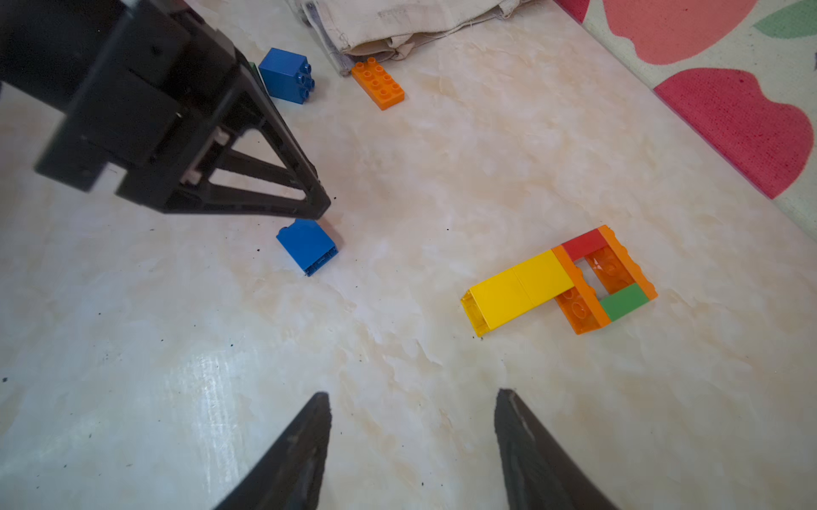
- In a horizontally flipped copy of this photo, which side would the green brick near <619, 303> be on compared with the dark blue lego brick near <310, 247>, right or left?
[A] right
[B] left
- [B]
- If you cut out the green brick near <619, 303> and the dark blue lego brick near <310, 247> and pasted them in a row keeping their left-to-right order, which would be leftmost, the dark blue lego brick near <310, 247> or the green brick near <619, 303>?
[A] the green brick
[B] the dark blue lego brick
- [B]
